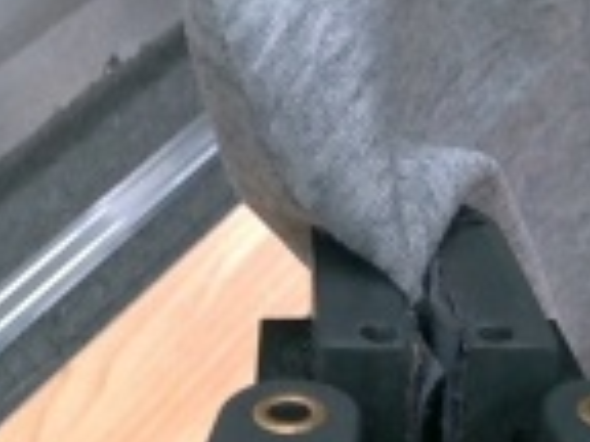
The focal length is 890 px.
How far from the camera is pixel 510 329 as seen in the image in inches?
3.21

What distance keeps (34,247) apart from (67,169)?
147 mm

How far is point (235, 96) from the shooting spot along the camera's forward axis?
9.3 cm

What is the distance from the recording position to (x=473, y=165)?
10.5 cm

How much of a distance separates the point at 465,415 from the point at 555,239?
7.1cm

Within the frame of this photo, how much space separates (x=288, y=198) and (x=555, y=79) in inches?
1.90

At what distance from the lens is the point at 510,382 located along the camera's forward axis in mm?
78

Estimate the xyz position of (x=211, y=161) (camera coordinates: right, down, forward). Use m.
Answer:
(-0.124, -0.088, 1.315)

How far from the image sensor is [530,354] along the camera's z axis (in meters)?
0.078

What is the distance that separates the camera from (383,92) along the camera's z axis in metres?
0.093

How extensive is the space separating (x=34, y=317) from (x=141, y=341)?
828 millimetres

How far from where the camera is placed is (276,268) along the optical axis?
425mm

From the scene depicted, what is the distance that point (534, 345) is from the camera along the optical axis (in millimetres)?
79

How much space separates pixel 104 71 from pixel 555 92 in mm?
1426

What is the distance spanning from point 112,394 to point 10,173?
1.047 metres

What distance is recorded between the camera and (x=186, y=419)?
0.382 m

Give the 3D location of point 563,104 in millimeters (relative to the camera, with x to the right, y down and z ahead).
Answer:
(39, -17, 129)

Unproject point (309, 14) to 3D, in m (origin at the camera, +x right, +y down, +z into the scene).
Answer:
(0.001, -0.020, 0.088)
